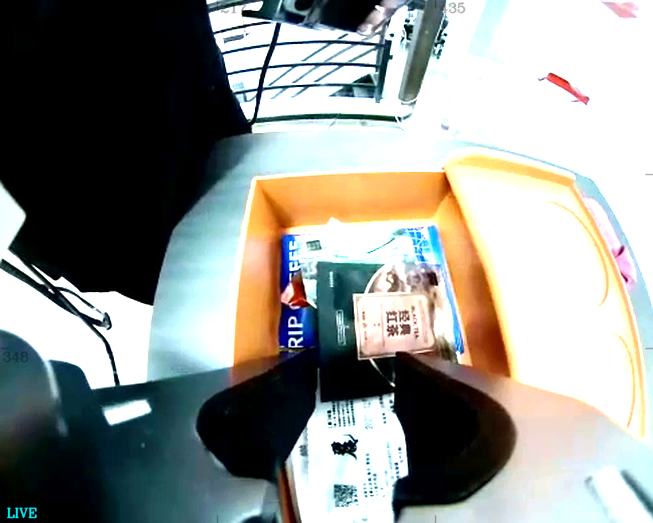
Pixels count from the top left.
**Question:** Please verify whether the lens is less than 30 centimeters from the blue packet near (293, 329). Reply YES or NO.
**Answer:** YES

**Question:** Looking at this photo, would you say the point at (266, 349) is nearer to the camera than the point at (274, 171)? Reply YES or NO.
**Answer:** YES

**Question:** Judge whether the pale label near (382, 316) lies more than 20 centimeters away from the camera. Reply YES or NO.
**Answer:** NO

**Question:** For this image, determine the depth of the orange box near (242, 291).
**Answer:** It's roughly 10.4 centimeters from the lens.

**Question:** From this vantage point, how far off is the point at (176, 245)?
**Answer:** Somewhere near 17.1 centimeters.

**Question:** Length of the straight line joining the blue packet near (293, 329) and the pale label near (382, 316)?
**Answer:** Estimated: 6.0 centimeters.

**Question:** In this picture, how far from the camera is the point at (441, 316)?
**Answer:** Approximately 11.9 centimeters.

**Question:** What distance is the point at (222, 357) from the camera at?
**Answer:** That's 13.3 centimeters.

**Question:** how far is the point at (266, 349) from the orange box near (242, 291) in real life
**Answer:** About 4.3 centimeters apart.

